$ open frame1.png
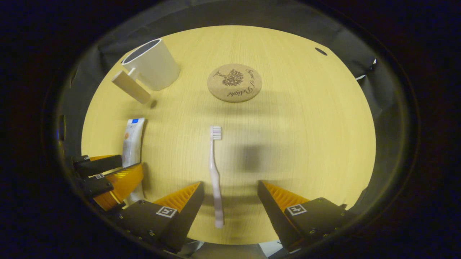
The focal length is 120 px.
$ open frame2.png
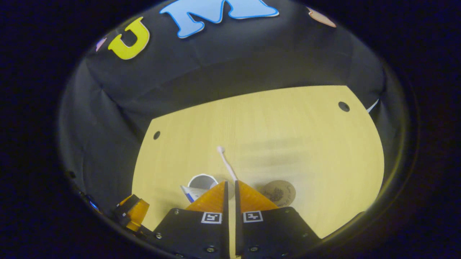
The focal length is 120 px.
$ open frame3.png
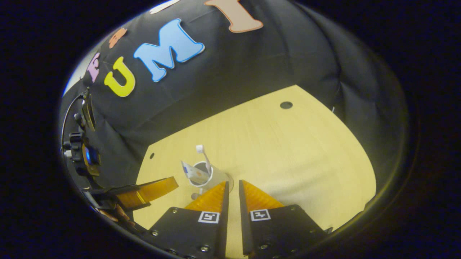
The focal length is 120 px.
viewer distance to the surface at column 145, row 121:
63 centimetres
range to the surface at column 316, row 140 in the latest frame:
28 centimetres
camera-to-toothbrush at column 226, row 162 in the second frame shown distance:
29 centimetres
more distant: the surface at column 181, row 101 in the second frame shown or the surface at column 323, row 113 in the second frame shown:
the surface at column 181, row 101 in the second frame shown
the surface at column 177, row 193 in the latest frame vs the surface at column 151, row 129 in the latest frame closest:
the surface at column 177, row 193 in the latest frame
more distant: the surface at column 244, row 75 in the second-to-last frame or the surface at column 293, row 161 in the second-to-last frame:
the surface at column 244, row 75 in the second-to-last frame
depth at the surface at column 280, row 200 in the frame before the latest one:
20 centimetres
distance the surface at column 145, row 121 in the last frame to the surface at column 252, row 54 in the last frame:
74 centimetres
